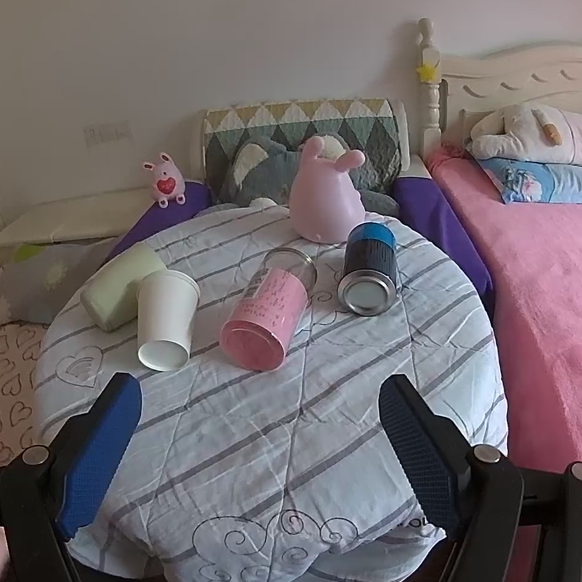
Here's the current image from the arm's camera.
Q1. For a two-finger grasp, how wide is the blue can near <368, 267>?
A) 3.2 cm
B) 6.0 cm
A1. B

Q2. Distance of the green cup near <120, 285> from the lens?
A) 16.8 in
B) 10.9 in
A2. A

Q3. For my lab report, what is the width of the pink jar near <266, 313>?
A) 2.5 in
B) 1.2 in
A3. A

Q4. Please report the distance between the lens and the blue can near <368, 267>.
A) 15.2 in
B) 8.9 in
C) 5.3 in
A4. A

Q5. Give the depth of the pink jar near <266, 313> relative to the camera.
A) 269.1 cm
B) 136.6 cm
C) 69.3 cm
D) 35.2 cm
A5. D

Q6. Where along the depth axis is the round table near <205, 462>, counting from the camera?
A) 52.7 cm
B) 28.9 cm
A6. B

